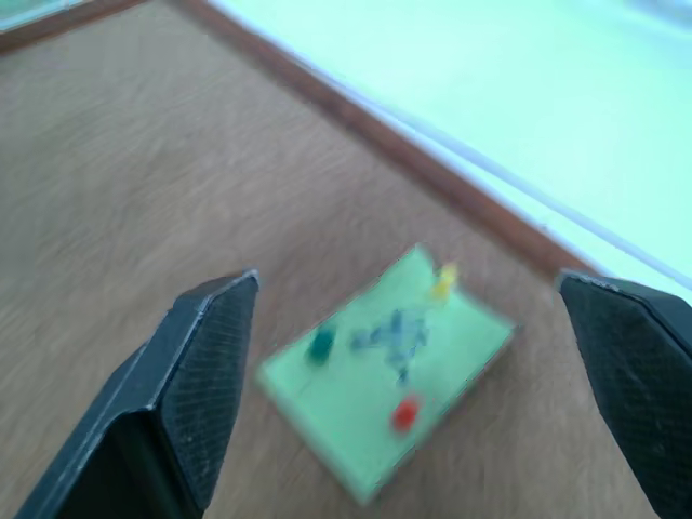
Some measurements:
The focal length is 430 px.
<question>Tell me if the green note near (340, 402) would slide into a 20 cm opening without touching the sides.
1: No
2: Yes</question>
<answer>2</answer>
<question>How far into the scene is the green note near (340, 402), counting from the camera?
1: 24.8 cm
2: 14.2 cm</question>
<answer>2</answer>
